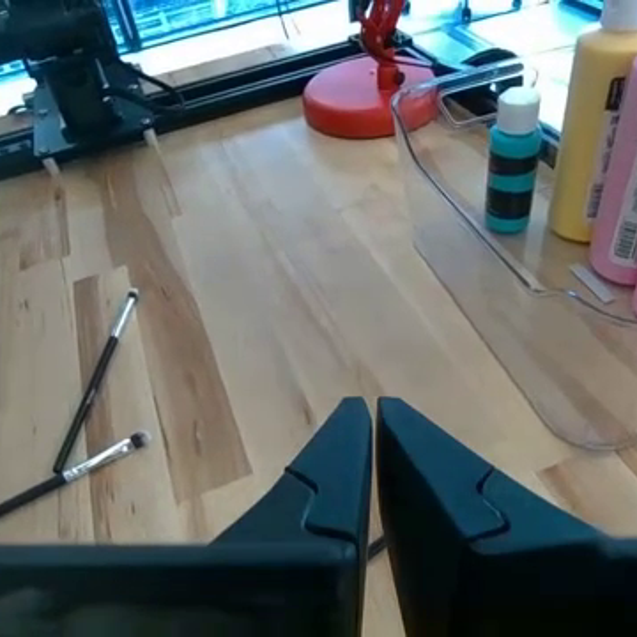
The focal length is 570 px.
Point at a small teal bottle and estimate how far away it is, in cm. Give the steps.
Location: (515, 131)
Edges: (510, 233), (520, 86)
Size in the image = sqrt((520 - 510)**2 + (233 - 86)**2) = 147 px
True size ~ 10.4 cm
Distance from the camera = focal length * true size / size in the image = 570 * 10.4 / 147 = 40.3 cm
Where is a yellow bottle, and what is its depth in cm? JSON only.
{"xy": [625, 36], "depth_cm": 31.6}
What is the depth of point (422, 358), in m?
0.357
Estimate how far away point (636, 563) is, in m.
0.034
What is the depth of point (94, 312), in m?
0.429
